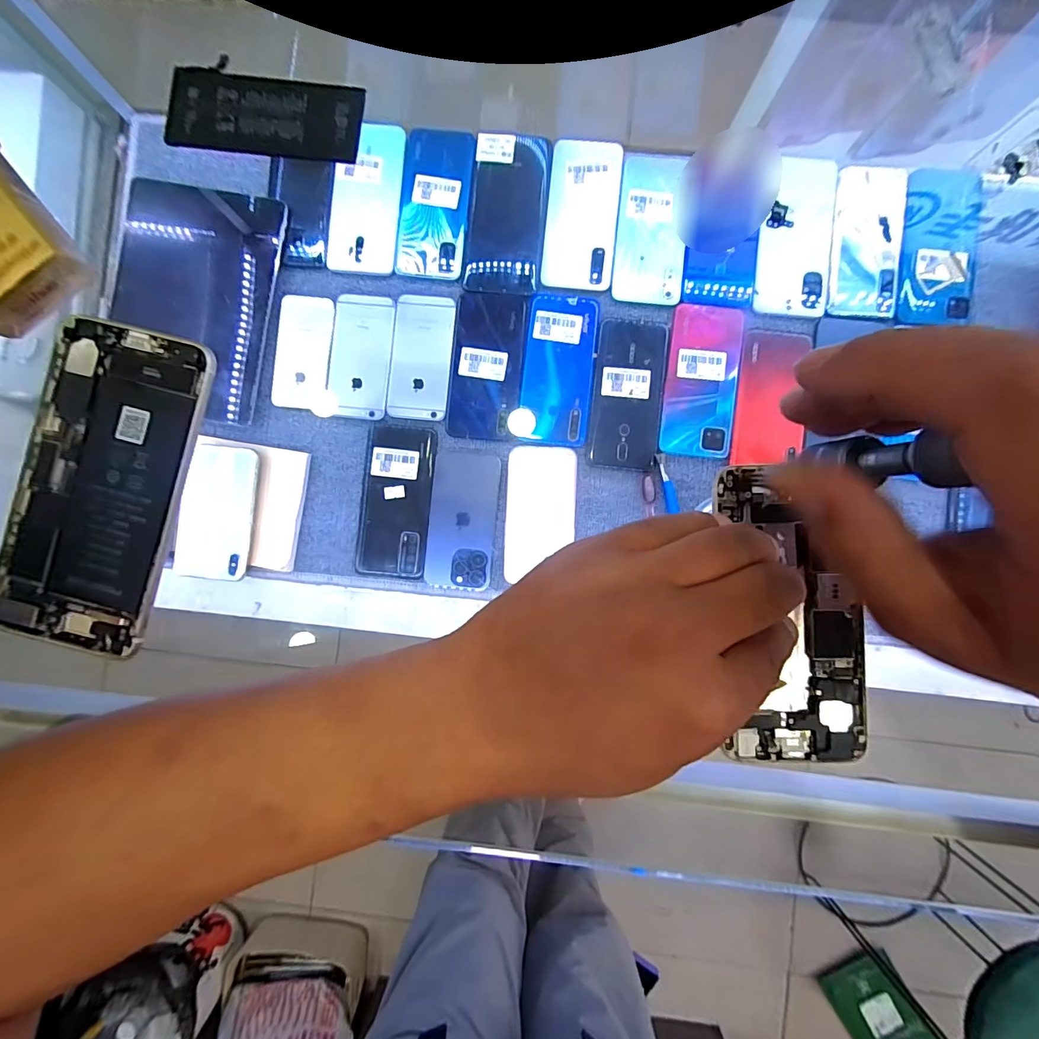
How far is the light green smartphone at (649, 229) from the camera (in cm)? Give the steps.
Edges: (659, 155), (644, 304)
Actual size across the view ≈ 16.2 cm
Size in the image = √((659 − 644)² + (304 − 155)²) = 150 px
Focal length ≈ 450 px
Distance = focal length × actual size / size in the image = 450 × 16.2 / 150 = 48.6 cm
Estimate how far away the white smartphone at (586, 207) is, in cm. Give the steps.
Edges: (588, 140), (573, 289)
Actual size across the view ≈ 16.3 cm
Size in the image = √((588 − 573)² + (289 − 140)²) = 150 px
Distance = focal length × actual size / size in the image = 450 × 16.3 / 150 = 48.9 cm
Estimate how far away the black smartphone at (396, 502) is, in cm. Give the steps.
Edges: (405, 426), (388, 577)
Actual size across the view ≈ 16.5 cm
Size in the image = √((405 − 388)² + (577 − 426)²) = 152 px
Distance = focal length × actual size / size in the image = 450 × 16.5 / 152 = 48.8 cm
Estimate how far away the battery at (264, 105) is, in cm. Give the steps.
Edges: (168, 99), (362, 119)
Actual size across the view ≈ 9.6 cm
Size in the image = √((362 − 168)² + (119 − 99)²) = 195 px
Distance = focal length × actual size / size in the image = 450 × 9.6 / 195 = 22.2 cm
